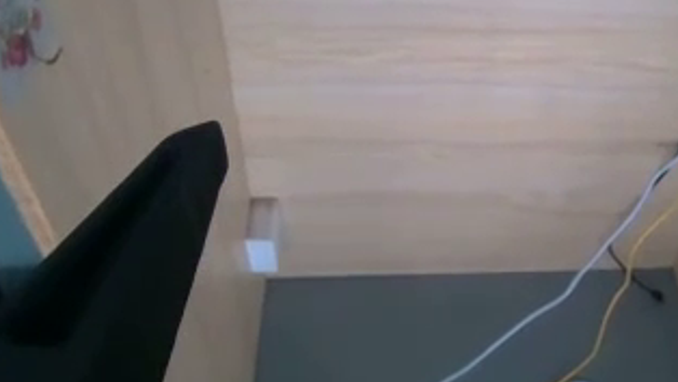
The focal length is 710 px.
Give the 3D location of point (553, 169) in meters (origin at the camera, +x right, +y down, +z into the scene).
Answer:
(0.325, -0.029, 1.065)

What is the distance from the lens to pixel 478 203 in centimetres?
112.4

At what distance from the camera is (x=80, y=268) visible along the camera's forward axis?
0.097m

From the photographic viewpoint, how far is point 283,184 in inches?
42.81

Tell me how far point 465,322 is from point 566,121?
0.390m

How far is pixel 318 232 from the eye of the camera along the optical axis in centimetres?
117.2

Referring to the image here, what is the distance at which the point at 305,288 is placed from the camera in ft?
4.134

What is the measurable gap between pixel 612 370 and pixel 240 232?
24.44 inches

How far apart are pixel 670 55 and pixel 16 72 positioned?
0.806m

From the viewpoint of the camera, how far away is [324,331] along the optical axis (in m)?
1.206

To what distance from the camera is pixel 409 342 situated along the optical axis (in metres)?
1.184

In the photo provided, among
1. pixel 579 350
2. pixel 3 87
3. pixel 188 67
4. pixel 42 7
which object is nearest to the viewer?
pixel 3 87

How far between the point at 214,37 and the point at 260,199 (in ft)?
1.070

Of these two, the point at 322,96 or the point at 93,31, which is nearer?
the point at 93,31

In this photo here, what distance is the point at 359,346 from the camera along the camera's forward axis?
46.66 inches

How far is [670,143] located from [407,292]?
495 mm

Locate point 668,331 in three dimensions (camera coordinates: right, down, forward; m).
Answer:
(0.552, 0.239, 1.160)

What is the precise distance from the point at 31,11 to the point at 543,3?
0.633m

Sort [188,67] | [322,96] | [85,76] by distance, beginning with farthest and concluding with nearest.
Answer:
[322,96]
[188,67]
[85,76]

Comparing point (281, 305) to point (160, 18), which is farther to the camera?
point (281, 305)

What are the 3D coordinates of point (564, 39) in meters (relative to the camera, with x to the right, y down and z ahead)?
(0.287, -0.189, 0.893)

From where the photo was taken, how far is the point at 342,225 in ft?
3.800
